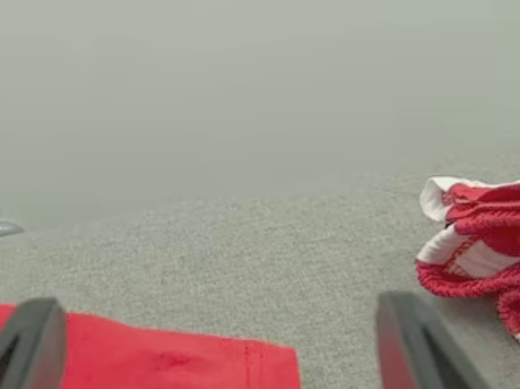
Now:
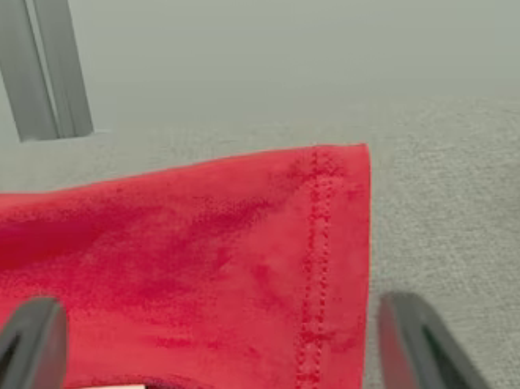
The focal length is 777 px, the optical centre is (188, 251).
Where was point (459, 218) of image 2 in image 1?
[338, 318]
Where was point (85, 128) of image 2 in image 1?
out of view
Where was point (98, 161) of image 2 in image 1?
out of view
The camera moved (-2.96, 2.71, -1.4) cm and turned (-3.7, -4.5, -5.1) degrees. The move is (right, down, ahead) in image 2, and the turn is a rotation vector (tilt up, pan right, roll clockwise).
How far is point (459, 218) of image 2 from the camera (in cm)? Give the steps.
In image 1: (338, 318)
Lens distortion: small
With the camera's turn undone = (338, 318) rotated by (3.7, 4.5, 5.1) degrees = (397, 284)
Parallax in y = 284 - 218 = 66 px
Pixels from centre = 284 - 251 = 33 px
Depth = (focal length * move down - pixels from centre * move ahead) / parallax = (777 * 2.71 - 33 * (-1.4)) / 66 = (2105.67 - (-46.2)) / 66 = 2151.87 / 66 = 32.6 cm
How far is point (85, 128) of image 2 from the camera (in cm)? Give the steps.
In image 1: out of view, so can't triangulate
Depth by eye ≈ 76.6 cm
